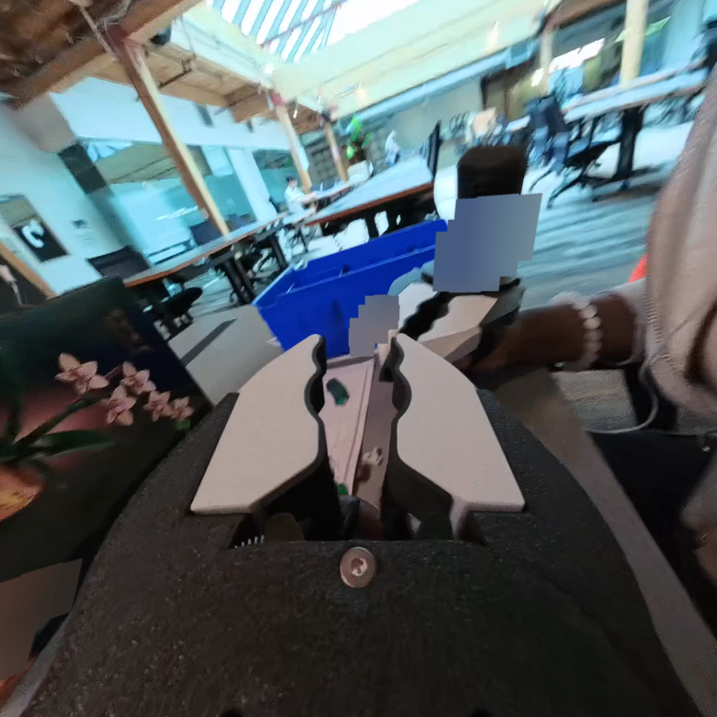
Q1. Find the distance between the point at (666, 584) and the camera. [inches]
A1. It's 5.4 inches away.

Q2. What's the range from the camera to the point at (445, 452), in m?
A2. The camera is 0.074 metres from the point at (445, 452).

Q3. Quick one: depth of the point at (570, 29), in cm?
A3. The depth is 469.3 centimetres.

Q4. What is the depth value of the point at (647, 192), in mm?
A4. The camera is 2676 millimetres from the point at (647, 192).

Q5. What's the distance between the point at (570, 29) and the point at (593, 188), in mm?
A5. I get 3784 millimetres.

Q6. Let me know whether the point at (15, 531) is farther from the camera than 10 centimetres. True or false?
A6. true

